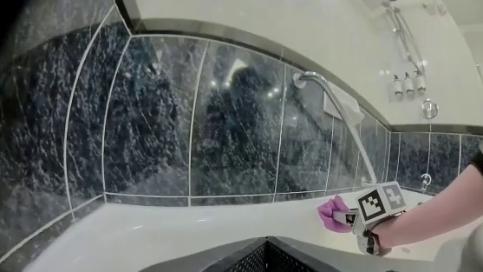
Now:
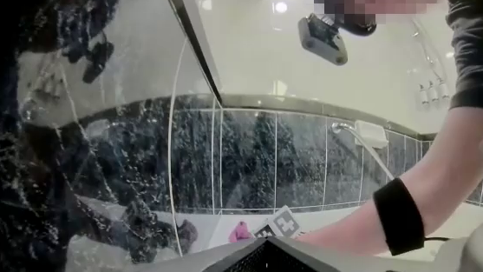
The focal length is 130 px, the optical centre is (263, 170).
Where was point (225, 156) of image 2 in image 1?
[114, 101]
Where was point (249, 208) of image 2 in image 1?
[145, 195]
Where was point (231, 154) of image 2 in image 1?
[123, 97]
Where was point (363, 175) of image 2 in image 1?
[332, 156]
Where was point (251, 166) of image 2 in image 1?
[150, 117]
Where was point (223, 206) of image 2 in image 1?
[106, 187]
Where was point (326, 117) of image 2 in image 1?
[285, 64]
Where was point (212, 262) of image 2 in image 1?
on the gripper
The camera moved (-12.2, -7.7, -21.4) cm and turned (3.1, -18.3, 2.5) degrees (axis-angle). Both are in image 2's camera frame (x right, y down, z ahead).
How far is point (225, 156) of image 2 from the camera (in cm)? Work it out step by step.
Same point in image 1: (114, 101)
Lens distortion: too large to triangulate
Estimated depth ≈ 48.9 cm
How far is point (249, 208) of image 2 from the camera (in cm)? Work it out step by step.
Same point in image 1: (145, 195)
Lens distortion: too large to triangulate
Estimated depth ≈ 51.7 cm
